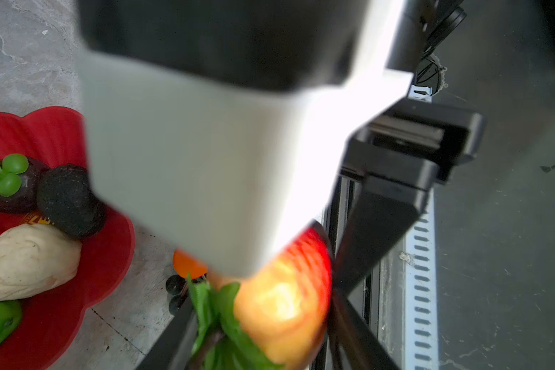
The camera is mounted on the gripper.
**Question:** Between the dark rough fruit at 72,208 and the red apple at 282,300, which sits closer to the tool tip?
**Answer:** the red apple

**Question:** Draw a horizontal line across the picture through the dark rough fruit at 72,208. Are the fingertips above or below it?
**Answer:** below

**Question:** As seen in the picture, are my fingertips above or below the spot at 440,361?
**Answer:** above

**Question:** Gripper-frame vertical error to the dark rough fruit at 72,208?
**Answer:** down: 64 mm

